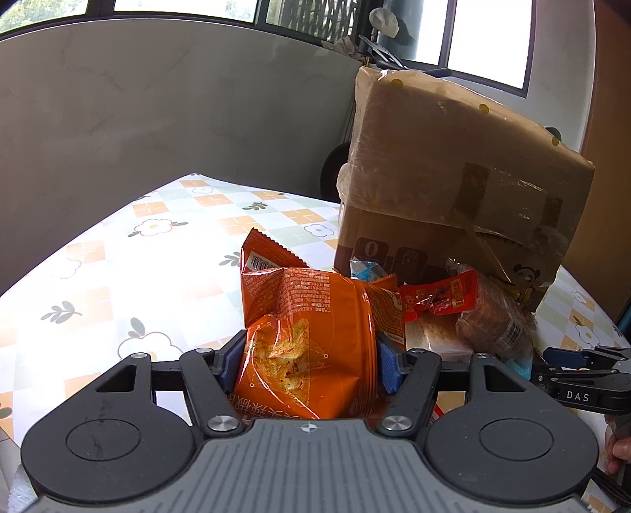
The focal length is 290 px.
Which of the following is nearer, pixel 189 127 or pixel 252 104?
pixel 189 127

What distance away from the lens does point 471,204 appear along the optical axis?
256mm

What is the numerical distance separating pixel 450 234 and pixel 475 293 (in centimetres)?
7.9

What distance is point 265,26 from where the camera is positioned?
3.389 feet

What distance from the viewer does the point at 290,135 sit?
4.360 ft

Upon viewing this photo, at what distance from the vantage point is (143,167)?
36.32 inches

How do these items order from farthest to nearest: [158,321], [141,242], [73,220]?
[73,220] → [141,242] → [158,321]

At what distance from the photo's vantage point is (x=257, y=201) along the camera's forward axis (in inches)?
19.41

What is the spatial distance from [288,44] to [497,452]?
1.440m

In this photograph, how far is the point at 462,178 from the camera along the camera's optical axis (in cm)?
24.7

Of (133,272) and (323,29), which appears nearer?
(133,272)

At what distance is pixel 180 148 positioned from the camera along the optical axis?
3.249 ft

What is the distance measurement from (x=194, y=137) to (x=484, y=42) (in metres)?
1.506

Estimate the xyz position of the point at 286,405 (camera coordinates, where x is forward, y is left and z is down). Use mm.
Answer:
(99, 9, 52)

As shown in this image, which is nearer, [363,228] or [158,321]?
[158,321]

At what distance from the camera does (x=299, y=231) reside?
1.356 feet

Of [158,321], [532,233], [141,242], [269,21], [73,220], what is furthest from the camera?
[269,21]

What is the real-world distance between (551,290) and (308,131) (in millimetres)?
1307

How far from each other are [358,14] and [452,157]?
6.005 ft

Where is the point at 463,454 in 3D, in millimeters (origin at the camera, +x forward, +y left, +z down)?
(45, -31, 39)

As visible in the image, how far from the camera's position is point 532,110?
86.6cm

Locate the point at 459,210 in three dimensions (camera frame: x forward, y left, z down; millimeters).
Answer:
(263, -149, -52)

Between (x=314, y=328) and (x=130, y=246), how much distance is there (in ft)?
0.969
